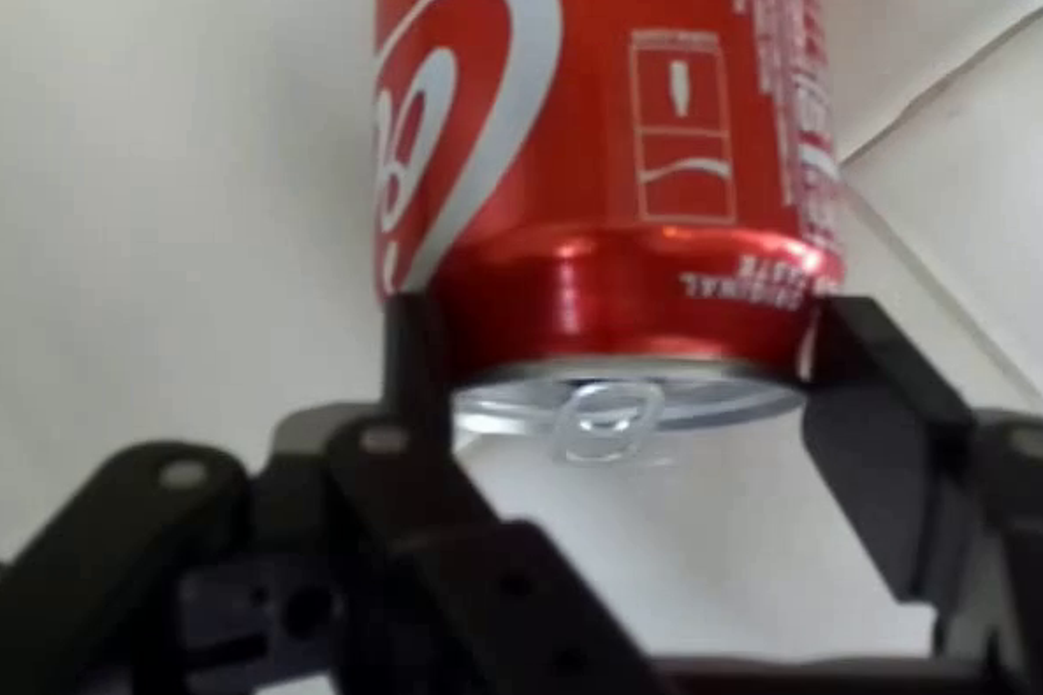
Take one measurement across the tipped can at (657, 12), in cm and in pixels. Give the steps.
True span ≈ 6.0 cm
Edges: (376, 14), (817, 12)
Span in pixels = √((817 - 376)² + (14 - 12)²) = 441 px
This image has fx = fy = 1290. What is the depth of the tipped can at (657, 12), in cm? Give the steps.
Distance from the camera = focal length · true span / span in pixels = 1290 · 6.0 / 441 = 17.6 cm
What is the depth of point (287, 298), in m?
0.23
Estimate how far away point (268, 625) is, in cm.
11.7
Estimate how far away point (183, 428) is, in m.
0.22
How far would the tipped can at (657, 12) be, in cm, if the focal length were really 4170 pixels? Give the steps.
Distance from the camera = focal length · true span / span in pixels = 4170 · 6.0 / 441 = 56.7 cm
